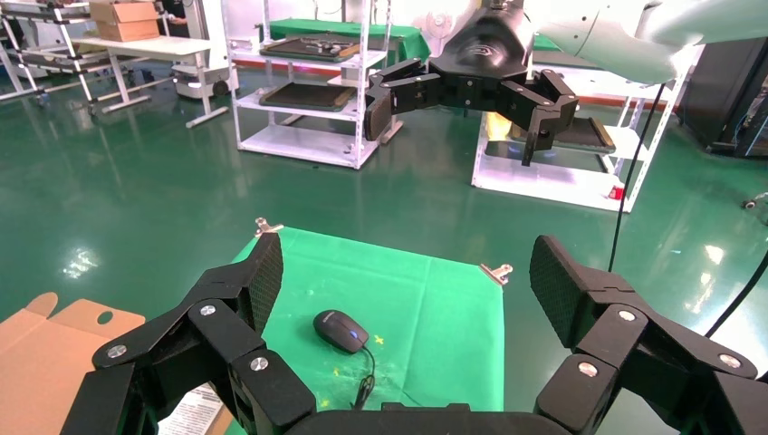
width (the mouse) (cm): 5.2
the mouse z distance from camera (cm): 65.1
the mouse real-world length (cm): 9.5
